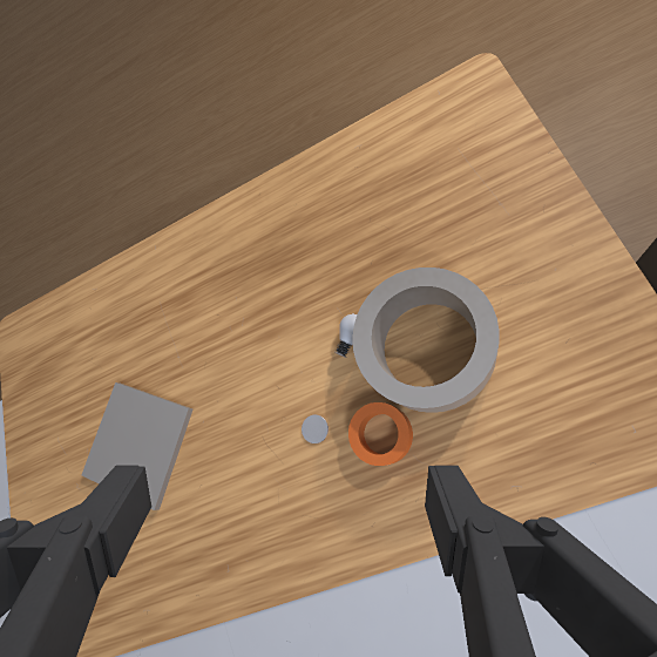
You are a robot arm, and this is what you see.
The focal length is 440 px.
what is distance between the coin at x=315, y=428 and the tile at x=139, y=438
approx. 18.1cm
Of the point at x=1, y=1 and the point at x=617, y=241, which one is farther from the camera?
the point at x=1, y=1
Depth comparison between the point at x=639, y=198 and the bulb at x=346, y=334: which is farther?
the point at x=639, y=198
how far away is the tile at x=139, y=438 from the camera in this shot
approx. 43.0cm
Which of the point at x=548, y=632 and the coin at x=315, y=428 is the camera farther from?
the coin at x=315, y=428
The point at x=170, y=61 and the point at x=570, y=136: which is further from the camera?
the point at x=170, y=61
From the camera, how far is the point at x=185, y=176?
approx. 141.7cm
